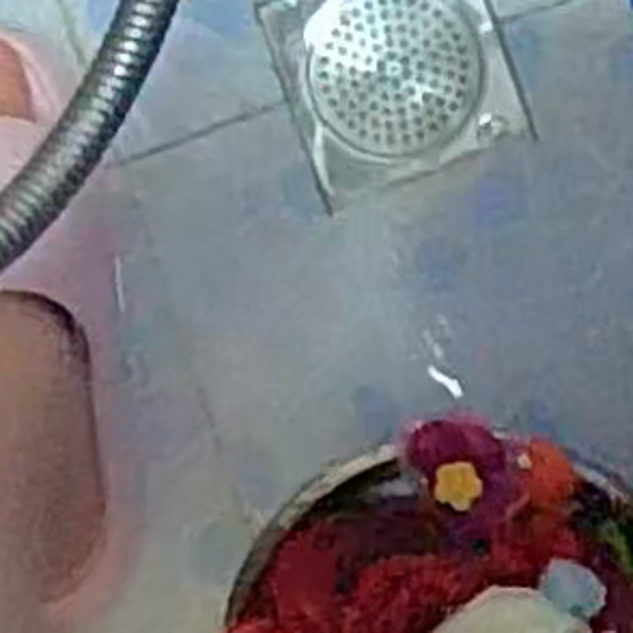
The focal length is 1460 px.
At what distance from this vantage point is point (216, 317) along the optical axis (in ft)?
2.182

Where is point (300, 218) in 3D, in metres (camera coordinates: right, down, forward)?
(-0.007, -0.045, 0.665)

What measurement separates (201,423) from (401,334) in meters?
0.100

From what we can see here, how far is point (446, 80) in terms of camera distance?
2.172 ft

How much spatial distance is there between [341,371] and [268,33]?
0.158 metres

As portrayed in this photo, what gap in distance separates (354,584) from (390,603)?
0.62 inches

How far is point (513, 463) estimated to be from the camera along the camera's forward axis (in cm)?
56.7

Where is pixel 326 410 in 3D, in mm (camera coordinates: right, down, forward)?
(5, 43, 675)

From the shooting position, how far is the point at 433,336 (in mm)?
669

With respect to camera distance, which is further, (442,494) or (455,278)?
(455,278)

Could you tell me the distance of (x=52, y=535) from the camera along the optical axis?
2.109 ft

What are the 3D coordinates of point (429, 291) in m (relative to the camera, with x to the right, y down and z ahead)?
(0.052, -0.011, 0.669)

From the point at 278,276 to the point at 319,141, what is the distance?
6.5 cm

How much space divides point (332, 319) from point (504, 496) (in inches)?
5.67

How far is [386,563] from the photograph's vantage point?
0.551 metres

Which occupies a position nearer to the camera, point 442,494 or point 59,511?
point 442,494

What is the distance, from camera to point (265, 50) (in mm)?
657

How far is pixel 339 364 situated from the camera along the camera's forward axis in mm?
673

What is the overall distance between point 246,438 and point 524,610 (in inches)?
7.76

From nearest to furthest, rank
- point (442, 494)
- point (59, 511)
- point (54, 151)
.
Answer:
point (54, 151) < point (442, 494) < point (59, 511)

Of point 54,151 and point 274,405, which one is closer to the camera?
point 54,151

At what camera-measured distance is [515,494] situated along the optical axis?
0.562m

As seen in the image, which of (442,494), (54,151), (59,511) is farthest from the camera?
(59,511)
